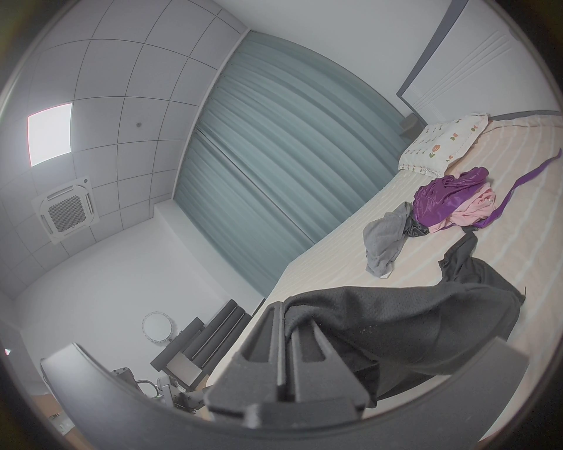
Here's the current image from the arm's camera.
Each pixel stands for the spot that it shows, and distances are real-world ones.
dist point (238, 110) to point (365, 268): 217 cm
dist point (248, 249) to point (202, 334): 151 cm
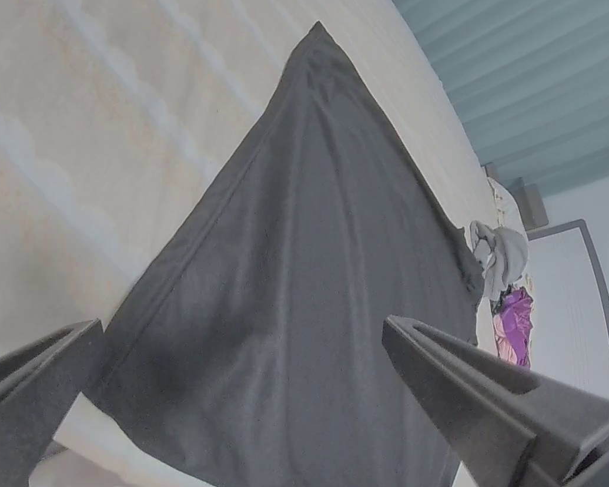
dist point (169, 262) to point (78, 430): 10 cm
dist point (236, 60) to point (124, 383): 23 cm
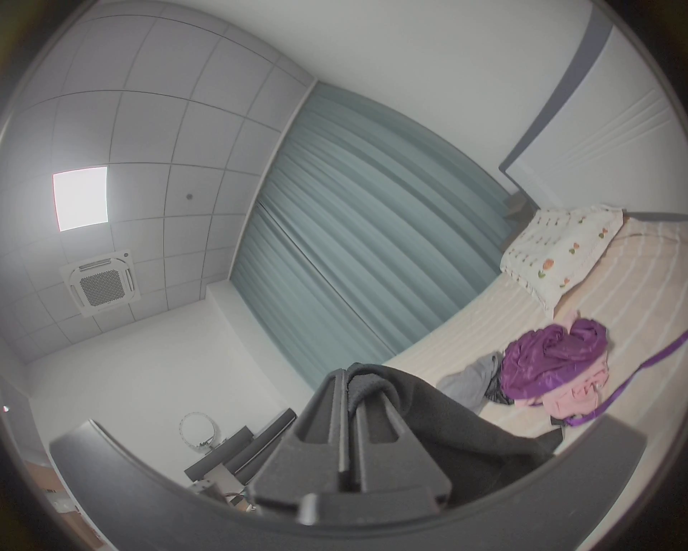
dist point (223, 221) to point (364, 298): 209 cm
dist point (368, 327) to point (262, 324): 191 cm
